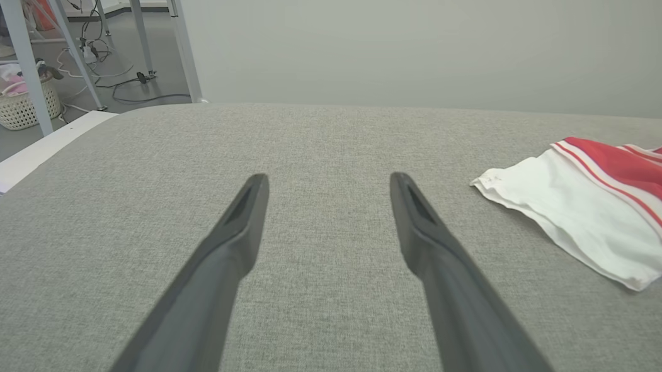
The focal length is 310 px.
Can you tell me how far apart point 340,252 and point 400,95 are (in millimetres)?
491

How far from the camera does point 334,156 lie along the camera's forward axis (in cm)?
30.7

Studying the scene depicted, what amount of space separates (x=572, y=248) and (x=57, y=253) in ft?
1.234

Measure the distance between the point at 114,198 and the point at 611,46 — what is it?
0.792 m

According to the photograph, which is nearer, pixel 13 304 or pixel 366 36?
pixel 13 304

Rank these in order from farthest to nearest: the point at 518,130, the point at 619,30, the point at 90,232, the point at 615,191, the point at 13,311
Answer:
the point at 619,30 > the point at 518,130 > the point at 615,191 > the point at 90,232 > the point at 13,311

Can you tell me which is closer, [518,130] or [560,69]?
[518,130]

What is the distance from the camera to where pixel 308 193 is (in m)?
0.264

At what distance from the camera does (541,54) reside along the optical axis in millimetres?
554

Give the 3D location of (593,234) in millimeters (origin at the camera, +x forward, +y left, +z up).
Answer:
(224, -186, -34)

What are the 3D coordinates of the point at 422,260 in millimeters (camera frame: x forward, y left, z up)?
(80, -23, -19)

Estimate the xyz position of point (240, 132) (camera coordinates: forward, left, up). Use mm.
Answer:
(344, 104, 62)

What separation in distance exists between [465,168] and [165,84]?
1.482m

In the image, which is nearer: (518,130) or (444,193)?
(444,193)

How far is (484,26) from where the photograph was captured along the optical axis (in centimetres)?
53.1

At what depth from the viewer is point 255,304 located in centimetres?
19.3

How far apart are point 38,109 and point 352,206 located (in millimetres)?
1089

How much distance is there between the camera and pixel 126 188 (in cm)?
27.1

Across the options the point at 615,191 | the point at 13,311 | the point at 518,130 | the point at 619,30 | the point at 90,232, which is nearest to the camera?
the point at 13,311

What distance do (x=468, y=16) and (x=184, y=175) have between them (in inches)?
21.00

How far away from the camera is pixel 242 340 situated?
0.177m

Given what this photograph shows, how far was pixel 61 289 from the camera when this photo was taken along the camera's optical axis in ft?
0.642

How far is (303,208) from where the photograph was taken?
0.251 m
